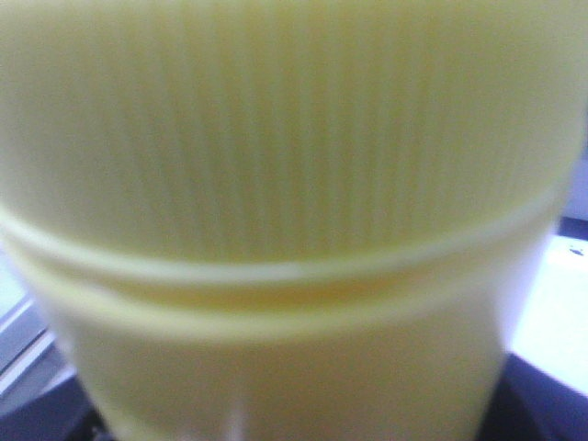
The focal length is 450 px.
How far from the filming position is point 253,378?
0.105 meters

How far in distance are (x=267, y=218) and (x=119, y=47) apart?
6.4 centimetres

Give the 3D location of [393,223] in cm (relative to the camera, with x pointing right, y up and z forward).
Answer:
(3.6, -0.5, 15.9)

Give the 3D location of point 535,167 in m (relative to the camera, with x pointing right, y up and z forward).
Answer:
(0.123, 0.021, 0.229)

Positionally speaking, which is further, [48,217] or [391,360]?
[48,217]

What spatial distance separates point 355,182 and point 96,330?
0.292 ft

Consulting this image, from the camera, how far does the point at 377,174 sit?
0.145 meters

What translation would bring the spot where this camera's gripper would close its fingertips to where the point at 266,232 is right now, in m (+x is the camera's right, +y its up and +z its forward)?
(-0.011, 0.025, 0.028)

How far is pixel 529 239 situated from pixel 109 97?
0.781ft

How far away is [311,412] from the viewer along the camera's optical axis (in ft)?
0.325

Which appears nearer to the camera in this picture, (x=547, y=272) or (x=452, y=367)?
(x=452, y=367)

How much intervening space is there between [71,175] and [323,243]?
0.083 m

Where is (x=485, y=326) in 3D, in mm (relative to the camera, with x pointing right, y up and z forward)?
(89, -54, 210)

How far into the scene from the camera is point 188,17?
4.68 inches

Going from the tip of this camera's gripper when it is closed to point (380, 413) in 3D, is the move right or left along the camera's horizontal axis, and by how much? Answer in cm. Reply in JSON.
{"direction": "right", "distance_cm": 1.8}

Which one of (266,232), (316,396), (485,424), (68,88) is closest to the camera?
(485,424)

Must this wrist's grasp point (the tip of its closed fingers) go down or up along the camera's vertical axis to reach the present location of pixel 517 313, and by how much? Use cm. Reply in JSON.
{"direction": "down", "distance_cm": 2.7}

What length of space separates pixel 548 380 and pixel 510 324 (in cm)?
16.7

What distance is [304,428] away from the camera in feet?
0.319

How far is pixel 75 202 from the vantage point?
145 millimetres

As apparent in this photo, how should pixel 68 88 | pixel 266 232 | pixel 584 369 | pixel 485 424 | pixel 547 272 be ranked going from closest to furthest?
pixel 485 424 → pixel 68 88 → pixel 266 232 → pixel 584 369 → pixel 547 272

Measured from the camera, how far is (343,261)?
0.155 m

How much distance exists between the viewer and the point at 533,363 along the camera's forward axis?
0.203 metres

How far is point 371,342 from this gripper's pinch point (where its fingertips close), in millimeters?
18

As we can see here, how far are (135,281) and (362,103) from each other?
93 mm

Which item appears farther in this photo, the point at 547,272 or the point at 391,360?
the point at 547,272

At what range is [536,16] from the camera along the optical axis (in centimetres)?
16.5
